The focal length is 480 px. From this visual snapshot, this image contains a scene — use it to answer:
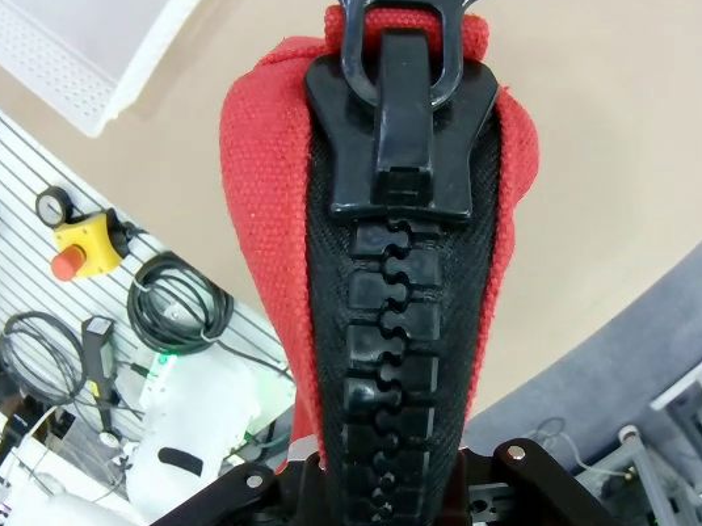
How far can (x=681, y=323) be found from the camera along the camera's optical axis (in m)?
1.511

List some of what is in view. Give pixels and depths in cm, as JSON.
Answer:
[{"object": "pouch", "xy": [261, 214], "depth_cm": 7.2}]

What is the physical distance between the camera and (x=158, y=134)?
1.302 ft

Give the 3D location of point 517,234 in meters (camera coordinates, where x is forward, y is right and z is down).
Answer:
(0.419, 0.153, -0.027)

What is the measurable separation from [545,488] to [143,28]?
42.2 cm

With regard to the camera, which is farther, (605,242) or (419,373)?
(605,242)

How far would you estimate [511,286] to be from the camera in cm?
44.6

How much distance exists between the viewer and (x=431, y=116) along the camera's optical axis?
0.065 meters

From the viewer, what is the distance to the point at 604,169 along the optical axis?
0.380 meters

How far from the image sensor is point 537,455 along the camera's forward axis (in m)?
0.100

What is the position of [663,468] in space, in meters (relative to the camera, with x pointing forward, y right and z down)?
(1.770, 1.484, 0.972)

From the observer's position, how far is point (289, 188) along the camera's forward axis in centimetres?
7.0

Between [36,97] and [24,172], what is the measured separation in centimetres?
24.5

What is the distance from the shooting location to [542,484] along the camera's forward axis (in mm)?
90

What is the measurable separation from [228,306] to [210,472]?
22.1 centimetres

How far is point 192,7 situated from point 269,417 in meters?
0.597

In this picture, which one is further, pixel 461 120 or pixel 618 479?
pixel 618 479

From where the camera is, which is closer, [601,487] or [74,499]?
[74,499]
